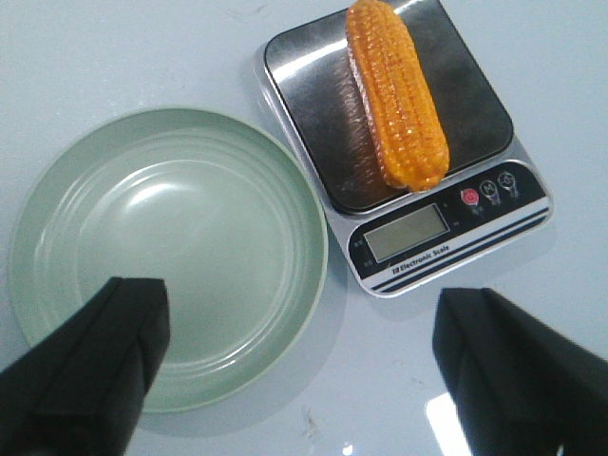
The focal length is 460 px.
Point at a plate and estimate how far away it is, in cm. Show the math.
Pixel: (184, 197)
Opposite edges: (43, 176), (302, 329)
Apparent span = √((302 - 43)² + (329 - 176)²) = 301 px
Physical span ≈ 19.2 cm
Depth = focal length · physical span / apparent span = 460 · 19.2 / 301 = 29.3 cm
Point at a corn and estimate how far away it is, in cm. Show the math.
Pixel: (412, 152)
Opposite edges: (364, 103), (427, 85)
Apparent span = √((427 - 364)² + (103 - 85)²) = 66 px
Physical span ≈ 3.8 cm
Depth = focal length · physical span / apparent span = 460 · 3.8 / 66 = 26.5 cm
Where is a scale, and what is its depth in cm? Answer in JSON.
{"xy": [400, 237], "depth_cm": 30.2}
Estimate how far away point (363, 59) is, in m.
0.289
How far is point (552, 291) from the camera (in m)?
0.320
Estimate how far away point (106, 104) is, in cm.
34.5
